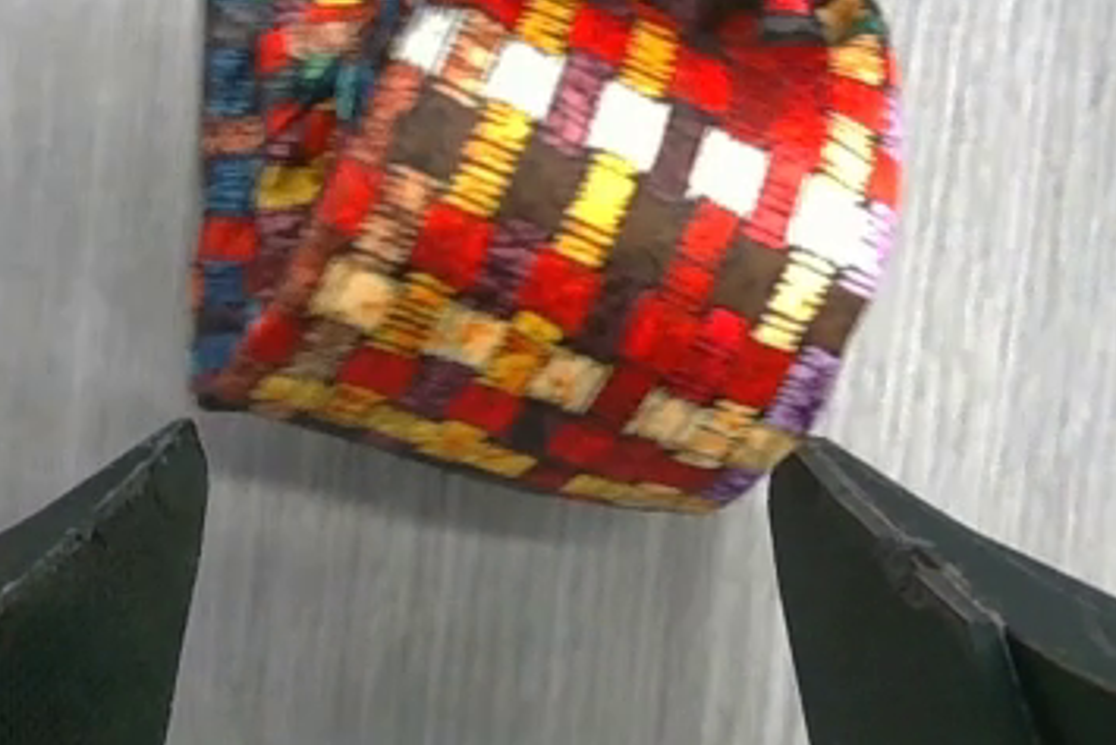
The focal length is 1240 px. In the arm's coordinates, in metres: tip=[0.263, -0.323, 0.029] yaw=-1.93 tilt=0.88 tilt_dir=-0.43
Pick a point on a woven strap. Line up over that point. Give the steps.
Woven strap: pixel (548, 237)
Where the gripper would land: (500, 456)
Gap right in the image ~ 0.002 m
Gap up in the image ~ 0.024 m
Image right, in the arm's axes = (cos(yaw), sin(yaw)) = (cos(-1.93), sin(-1.93)) = (-0.352, -0.936)
Image up, in the arm's axes = (-sin(yaw), cos(yaw)) = (0.936, -0.352)
Move = gap right * image right + gap up * image up = 0.002 * (-0.352, -0.936) + 0.024 * (0.936, -0.352) = (0.022, -0.010) m
Target = tip + move = (0.263, -0.323) + (0.022, -0.010) = (0.285, -0.333) m
Distance to move = sqrt(0.022**2 + (-0.010)**2) = 0.024 m
Lined up before the move (within 0.02 m)? 0.024 >= 0.02, so no
